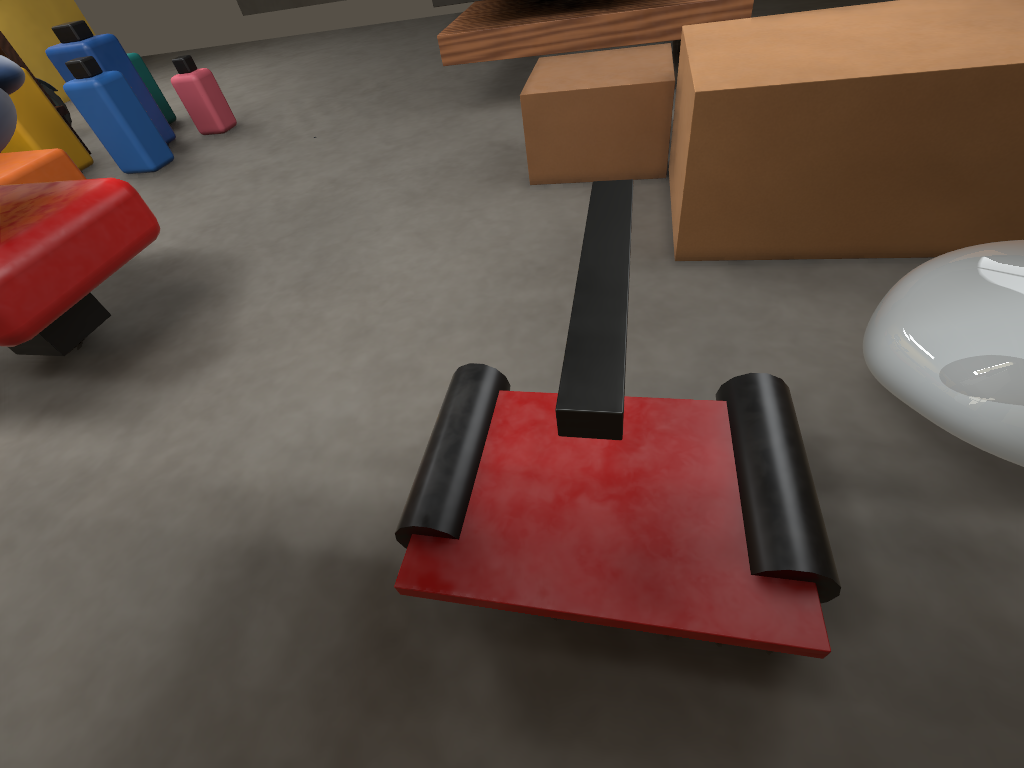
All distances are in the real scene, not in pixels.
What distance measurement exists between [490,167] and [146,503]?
1604 millimetres

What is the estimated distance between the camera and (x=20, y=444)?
1.19 metres

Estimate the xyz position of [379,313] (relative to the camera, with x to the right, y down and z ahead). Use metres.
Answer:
(-0.372, -0.198, 1.361)

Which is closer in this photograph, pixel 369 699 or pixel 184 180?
pixel 369 699

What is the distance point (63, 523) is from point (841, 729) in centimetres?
140.9

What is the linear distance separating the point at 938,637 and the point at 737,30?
1450 mm

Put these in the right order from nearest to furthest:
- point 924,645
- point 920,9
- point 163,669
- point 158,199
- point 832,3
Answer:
point 924,645 < point 163,669 < point 920,9 < point 158,199 < point 832,3

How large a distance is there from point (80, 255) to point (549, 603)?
1.33 m

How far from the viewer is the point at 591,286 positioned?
1.802 feet

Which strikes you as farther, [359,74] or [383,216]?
[359,74]

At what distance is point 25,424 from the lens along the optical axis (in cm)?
124.1

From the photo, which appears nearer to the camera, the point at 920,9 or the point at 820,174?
the point at 820,174

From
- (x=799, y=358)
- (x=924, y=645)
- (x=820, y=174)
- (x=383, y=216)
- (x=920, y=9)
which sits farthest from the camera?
(x=383, y=216)

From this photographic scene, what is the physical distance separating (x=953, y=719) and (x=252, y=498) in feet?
3.79

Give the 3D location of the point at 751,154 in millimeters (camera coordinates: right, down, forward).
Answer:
(546, -523, 1105)

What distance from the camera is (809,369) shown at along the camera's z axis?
1.01 metres

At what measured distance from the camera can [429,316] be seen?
1.32 meters

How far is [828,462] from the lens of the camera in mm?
862

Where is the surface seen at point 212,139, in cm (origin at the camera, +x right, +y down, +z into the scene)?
(-169.0, -137.9, 273.5)

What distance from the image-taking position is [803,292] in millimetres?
1178

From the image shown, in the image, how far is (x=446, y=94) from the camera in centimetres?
270.9

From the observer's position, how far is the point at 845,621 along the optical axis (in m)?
0.69

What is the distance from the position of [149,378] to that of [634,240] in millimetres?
1405
